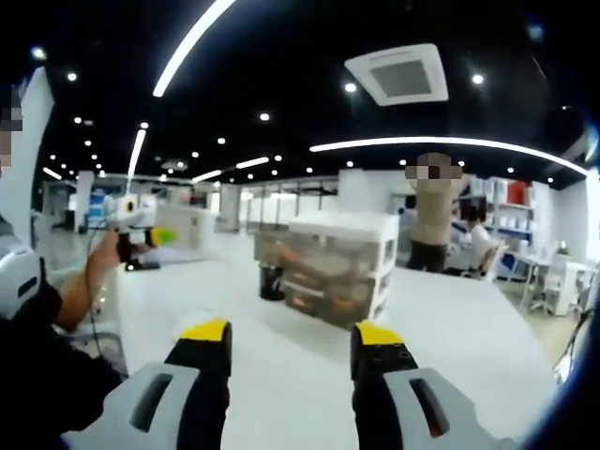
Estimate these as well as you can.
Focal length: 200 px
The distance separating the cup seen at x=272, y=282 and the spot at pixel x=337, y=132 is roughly 3.61m.
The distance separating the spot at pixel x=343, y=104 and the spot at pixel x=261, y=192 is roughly 3.60m.
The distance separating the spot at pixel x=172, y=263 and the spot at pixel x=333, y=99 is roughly 2.82m.
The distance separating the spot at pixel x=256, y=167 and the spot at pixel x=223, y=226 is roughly 2.01m.
